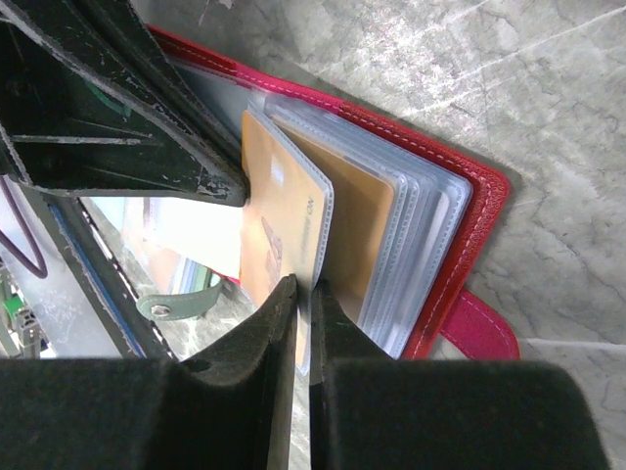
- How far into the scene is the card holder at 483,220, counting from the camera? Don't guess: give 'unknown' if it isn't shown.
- 11.9 cm
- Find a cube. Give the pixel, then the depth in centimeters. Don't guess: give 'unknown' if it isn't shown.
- unknown
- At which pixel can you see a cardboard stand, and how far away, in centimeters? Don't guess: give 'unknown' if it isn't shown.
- unknown
